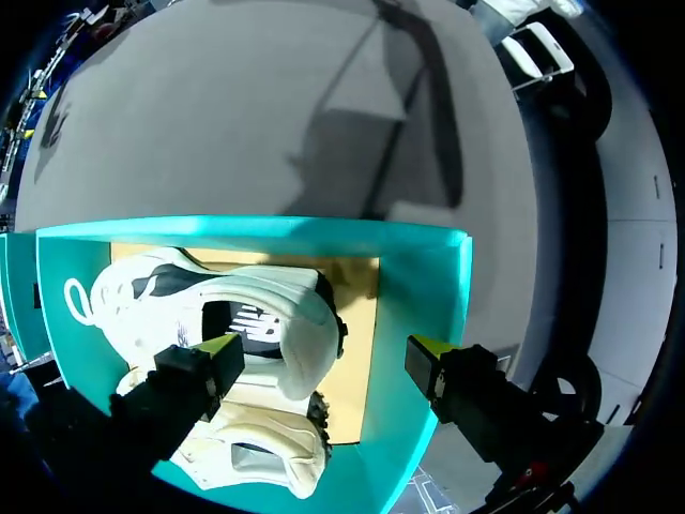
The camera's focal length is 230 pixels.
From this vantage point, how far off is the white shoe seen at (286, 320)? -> 11.8 centimetres
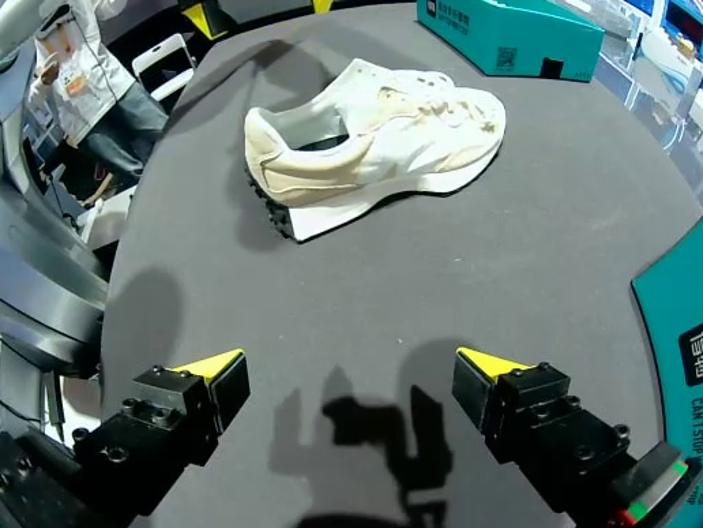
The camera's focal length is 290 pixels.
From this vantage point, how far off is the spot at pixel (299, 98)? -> 40.1 centimetres
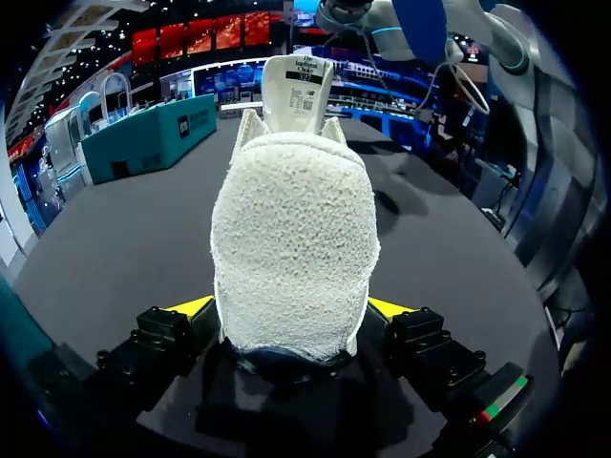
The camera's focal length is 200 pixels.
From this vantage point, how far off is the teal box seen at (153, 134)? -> 29.7 centimetres
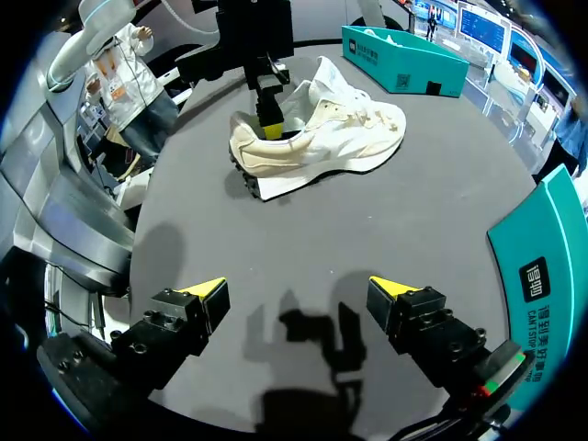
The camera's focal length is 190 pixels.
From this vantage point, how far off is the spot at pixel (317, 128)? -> 21.3 centimetres
